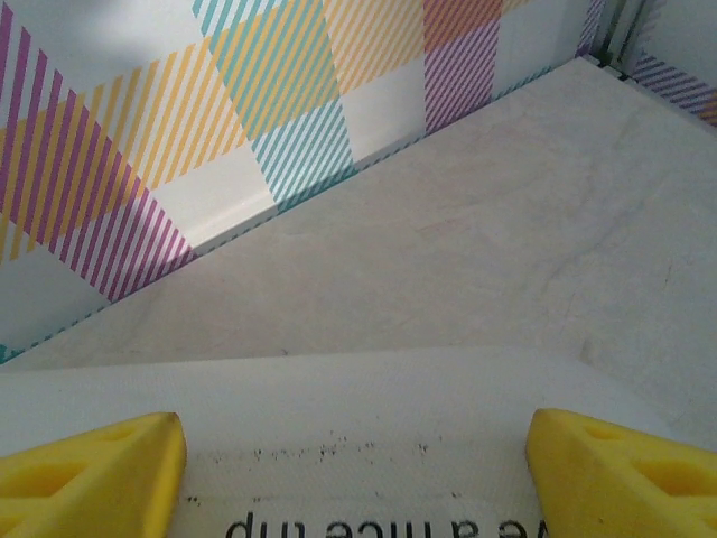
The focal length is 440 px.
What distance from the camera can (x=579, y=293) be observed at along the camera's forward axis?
13.23 inches

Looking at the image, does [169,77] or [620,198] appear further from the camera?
[620,198]

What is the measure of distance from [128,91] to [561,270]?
33.9 cm

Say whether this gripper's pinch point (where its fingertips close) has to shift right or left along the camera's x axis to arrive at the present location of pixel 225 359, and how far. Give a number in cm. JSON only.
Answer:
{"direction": "left", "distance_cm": 10.0}

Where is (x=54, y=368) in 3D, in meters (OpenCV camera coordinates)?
(-0.245, 0.080, 0.358)

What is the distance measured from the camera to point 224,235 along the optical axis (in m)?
0.412

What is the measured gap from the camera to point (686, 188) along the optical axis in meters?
0.372

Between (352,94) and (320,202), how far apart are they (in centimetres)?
9.9

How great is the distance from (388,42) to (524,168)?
16.7cm

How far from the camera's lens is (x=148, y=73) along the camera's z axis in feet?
0.924

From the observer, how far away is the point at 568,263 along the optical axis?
35.0 centimetres

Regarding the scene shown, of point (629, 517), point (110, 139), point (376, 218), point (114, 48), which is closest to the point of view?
point (629, 517)

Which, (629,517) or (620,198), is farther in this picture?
(620,198)

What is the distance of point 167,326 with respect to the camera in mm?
367

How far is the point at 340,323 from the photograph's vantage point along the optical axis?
34.8 centimetres

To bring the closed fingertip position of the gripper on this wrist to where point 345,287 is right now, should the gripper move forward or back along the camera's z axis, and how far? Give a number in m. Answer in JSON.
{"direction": "forward", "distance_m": 0.272}

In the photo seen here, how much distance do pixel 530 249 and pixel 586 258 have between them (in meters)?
0.043

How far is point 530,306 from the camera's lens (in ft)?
1.101

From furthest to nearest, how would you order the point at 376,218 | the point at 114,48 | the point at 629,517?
1. the point at 376,218
2. the point at 114,48
3. the point at 629,517

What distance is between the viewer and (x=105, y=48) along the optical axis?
26.0 centimetres

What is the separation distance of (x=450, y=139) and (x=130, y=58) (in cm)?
28.9

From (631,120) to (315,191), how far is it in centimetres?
31.4

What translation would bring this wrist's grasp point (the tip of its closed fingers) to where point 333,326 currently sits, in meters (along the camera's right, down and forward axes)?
(-0.016, 0.009, 0.255)

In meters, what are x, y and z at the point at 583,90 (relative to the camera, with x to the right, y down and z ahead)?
(0.239, -0.186, 0.450)

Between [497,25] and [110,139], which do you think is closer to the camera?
[110,139]

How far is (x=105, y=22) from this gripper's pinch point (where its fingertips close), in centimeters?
27.8

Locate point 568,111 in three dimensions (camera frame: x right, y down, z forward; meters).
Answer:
(0.217, -0.159, 0.437)
